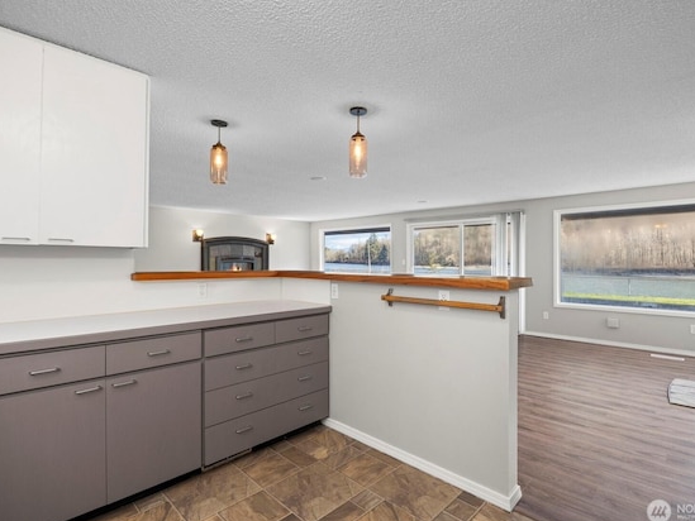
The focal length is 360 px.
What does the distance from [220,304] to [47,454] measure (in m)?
1.33

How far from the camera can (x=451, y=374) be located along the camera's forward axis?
2058mm

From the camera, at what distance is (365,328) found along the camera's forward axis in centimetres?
252

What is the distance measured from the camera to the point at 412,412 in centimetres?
225

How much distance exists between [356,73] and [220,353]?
1813mm

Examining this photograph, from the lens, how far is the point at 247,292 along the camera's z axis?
117 inches

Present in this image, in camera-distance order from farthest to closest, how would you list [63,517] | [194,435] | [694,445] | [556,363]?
[556,363] > [694,445] > [194,435] > [63,517]

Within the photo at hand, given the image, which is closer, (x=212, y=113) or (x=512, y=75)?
(x=512, y=75)

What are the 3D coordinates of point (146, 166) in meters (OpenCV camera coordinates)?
(-1.17, -0.55, 2.15)

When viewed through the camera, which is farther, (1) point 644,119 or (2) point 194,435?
(1) point 644,119

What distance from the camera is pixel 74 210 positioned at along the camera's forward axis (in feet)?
6.28

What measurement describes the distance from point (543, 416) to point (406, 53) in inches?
114

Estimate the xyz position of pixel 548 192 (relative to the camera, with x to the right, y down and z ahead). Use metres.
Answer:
(3.07, -1.03, 5.42)

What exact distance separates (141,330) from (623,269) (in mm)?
6221

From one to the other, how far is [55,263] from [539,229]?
6251 millimetres

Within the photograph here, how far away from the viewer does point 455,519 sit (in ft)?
5.81

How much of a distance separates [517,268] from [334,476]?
5158 millimetres

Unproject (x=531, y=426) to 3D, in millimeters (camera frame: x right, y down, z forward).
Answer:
(1419, 1285, 2753)

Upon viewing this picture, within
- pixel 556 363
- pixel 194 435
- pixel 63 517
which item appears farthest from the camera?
pixel 556 363

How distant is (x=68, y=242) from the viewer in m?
1.91

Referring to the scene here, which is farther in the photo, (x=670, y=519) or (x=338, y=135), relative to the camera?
(x=338, y=135)

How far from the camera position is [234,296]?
2892 mm

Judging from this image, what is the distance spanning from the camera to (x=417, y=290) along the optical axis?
2232 mm
